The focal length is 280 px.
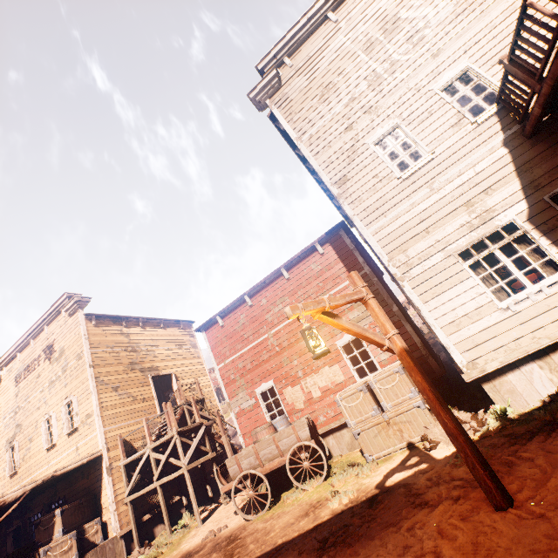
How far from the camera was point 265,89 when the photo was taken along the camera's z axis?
33.1 feet

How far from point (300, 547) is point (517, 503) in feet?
11.7

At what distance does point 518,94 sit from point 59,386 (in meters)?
21.4

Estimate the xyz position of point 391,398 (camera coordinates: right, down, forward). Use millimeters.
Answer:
(2954, 3138, 7355)

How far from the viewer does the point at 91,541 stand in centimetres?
1078

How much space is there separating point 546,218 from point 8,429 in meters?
26.4

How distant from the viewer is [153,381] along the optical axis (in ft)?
74.2

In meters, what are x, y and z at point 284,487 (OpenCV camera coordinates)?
(0.19, 6.95, 9.28)

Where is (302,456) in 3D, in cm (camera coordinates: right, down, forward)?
(68, 521, 819)

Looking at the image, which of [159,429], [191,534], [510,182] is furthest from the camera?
[159,429]

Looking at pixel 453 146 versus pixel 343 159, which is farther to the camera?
pixel 343 159

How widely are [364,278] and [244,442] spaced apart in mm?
8167

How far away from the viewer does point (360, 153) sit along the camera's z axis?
8.08m

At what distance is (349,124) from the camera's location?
8.42 metres

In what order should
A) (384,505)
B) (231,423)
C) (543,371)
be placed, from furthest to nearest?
(231,423)
(543,371)
(384,505)

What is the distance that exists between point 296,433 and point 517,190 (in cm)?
839

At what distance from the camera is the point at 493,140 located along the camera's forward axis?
21.5ft

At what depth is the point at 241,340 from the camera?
486 inches

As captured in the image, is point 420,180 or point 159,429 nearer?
point 420,180

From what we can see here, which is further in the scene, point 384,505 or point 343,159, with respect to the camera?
point 343,159

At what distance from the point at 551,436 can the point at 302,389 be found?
7.40m

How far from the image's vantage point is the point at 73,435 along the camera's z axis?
535 inches

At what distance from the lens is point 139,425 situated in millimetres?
14305
